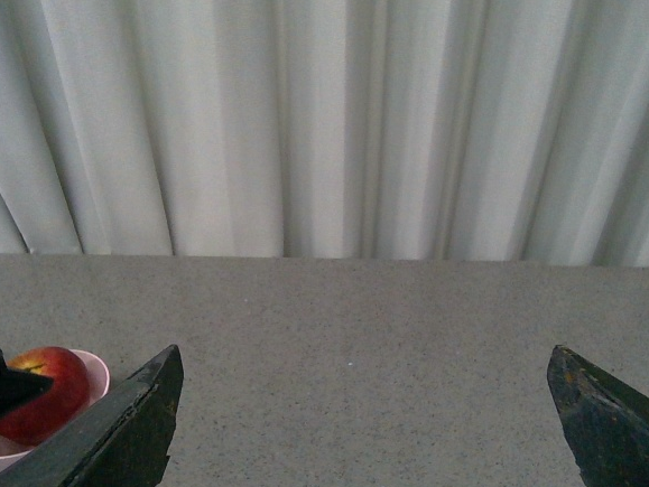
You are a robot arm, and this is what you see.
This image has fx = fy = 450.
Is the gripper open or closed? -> Open
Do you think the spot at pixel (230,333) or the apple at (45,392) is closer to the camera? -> the apple at (45,392)
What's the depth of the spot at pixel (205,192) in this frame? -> approx. 65.4 cm
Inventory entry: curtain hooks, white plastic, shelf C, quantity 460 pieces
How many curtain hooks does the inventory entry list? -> The entry lists 460 pieces.
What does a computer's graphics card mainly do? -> It produces the images that are shown on the screen.
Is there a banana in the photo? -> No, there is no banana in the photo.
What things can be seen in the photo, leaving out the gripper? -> A red apple, a pink bowl, a grey speckled surface and a pale curtain
